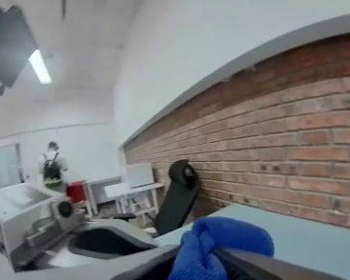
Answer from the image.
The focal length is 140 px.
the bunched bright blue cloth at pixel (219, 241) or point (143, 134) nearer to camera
bunched bright blue cloth at pixel (219, 241)
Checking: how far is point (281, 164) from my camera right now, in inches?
19.4
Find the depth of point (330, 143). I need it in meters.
0.334
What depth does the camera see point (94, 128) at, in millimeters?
3520
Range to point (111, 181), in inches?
128.2
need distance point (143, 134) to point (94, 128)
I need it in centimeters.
215.2
